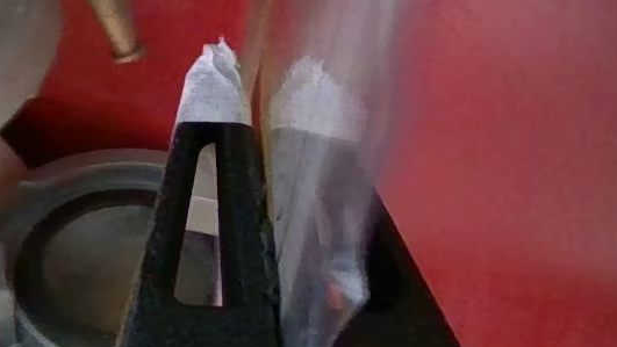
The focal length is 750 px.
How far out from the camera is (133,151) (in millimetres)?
253

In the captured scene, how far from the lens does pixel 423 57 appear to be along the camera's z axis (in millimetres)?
225

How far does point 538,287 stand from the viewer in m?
0.285

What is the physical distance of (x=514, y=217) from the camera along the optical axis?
0.263 m

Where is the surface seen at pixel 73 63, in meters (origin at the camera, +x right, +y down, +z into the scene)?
(-0.080, -0.037, 0.249)

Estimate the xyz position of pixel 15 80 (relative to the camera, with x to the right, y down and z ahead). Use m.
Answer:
(-0.061, -0.019, 0.150)

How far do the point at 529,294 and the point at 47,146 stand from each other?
0.606ft

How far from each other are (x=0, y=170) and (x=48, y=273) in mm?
48

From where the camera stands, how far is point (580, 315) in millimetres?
290

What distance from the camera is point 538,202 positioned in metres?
0.256

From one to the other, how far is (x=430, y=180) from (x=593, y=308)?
0.078m

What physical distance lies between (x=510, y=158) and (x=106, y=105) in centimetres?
13.4

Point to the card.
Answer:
(342,34)

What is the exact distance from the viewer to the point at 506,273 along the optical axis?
0.929 feet

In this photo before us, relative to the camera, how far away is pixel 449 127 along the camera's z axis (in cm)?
24.1
